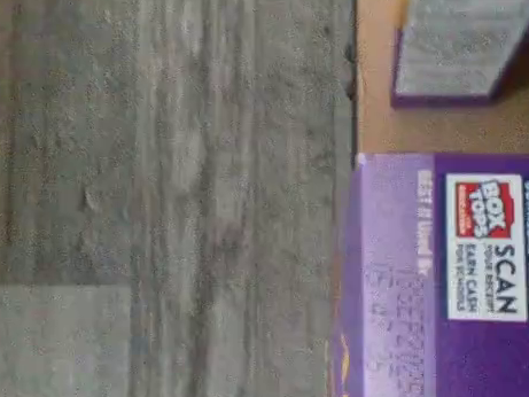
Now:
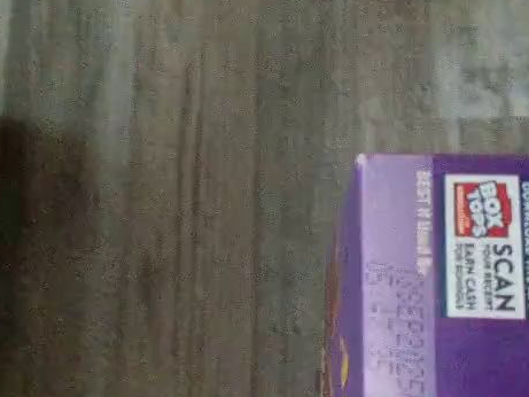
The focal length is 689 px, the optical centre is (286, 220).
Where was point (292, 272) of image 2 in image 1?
[57, 77]
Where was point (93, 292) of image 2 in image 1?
out of view
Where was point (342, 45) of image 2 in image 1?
out of view
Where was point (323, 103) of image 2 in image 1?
out of view
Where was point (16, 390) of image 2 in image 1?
out of view
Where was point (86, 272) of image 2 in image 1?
out of view
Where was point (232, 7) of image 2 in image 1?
out of view
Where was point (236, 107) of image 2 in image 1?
out of view
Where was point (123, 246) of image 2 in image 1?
out of view
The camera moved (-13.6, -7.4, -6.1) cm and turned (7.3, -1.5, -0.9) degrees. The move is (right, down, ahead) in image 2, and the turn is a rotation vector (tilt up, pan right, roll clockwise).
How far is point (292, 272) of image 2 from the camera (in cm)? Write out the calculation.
In image 1: (57, 77)
Lens distortion: small
With the camera's turn undone = (57, 77) rotated by (-7.3, 1.5, 0.9) degrees = (82, 164)
Disparity in x = 82 - 292 = -210 px
Pixels from centre = 82 - 286 = -204 px
Depth = (focal length * move right - pixels from centre * move ahead) / disparity = (689 * (-13.6) - (-204) * (-6.1)) / (-210) = (-9370.4 - 1244.4) / (-210) = -10614.8 / (-210) = 50.5 cm
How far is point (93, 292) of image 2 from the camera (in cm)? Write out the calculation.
In image 1: out of view, so can't triangulate
Estimated depth ≈ 52.9 cm
